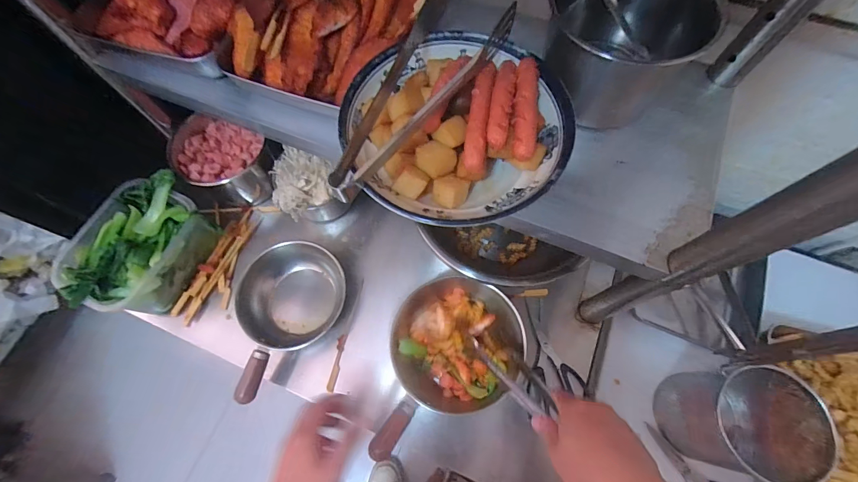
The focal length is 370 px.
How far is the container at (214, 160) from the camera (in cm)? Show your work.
Edge pixels: (167, 160), (273, 160)
Actual size ~ 18.4 cm
Size in the image = 273 - 167 = 106 px
Depth = focal length * actual size / size in the image = 370 * 18.4 / 106 = 64.2 cm
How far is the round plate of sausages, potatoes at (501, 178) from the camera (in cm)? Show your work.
Edge pixels: (338, 129), (576, 129)
Actual size ~ 23.0 cm
Size in the image = 576 - 338 = 238 px
Depth = focal length * actual size / size in the image = 370 * 23.0 / 238 = 35.8 cm
